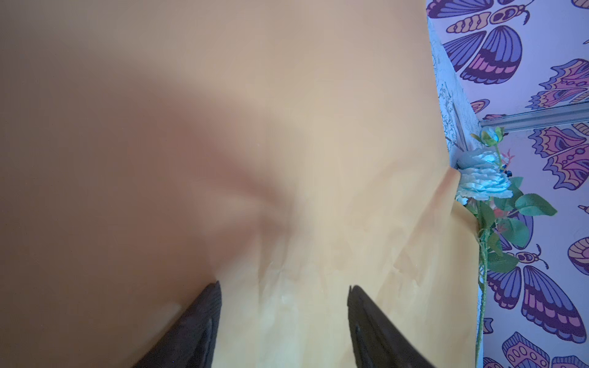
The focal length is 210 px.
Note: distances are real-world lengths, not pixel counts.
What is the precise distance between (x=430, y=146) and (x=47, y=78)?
0.353 metres

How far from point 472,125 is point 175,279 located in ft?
2.166

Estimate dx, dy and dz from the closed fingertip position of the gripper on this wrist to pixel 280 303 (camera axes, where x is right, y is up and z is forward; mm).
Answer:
(-1, -15, 24)

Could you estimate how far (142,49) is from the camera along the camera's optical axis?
0.080m

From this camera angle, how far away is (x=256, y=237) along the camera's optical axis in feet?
0.362

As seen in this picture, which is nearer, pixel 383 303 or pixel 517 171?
pixel 383 303

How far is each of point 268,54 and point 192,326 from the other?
0.123m

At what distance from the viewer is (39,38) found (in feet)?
0.212

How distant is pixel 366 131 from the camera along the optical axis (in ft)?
0.580

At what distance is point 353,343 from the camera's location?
0.284 feet

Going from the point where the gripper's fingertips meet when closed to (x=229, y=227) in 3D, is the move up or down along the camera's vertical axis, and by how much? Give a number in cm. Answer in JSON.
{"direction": "up", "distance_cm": 2.9}

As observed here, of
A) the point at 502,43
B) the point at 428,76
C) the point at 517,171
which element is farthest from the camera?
the point at 517,171

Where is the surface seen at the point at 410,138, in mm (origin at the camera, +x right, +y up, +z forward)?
(147, 45, 237)

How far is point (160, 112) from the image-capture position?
3.28 inches

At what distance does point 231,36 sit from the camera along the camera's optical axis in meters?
0.102

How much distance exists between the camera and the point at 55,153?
6.6 cm

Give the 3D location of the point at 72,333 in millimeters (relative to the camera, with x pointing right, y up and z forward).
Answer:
(-68, -47, 67)

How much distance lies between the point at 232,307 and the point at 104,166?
0.079m

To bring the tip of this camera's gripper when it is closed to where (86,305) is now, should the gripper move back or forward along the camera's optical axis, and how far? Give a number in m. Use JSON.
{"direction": "back", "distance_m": 0.025}

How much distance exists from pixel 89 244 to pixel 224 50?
0.303 ft

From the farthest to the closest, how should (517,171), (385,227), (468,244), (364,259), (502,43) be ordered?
(517,171)
(502,43)
(468,244)
(385,227)
(364,259)

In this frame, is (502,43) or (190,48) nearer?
(190,48)

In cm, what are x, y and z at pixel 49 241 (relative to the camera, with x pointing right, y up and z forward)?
(-7.3, -1.8, 6.5)

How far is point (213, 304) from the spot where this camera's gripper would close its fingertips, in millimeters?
29

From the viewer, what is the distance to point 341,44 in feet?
0.527

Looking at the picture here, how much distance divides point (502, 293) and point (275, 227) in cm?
76.5

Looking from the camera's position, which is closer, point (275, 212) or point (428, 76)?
point (275, 212)
